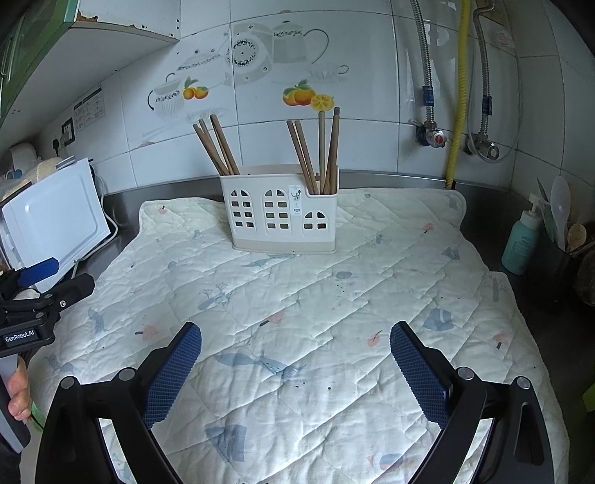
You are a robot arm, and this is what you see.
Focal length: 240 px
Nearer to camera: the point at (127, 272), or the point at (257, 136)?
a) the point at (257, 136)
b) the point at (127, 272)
b)
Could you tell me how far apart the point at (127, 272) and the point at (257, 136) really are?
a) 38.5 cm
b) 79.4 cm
a)
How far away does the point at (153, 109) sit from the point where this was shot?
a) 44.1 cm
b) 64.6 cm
a)
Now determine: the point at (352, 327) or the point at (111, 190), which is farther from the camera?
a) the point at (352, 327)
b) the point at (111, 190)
b)
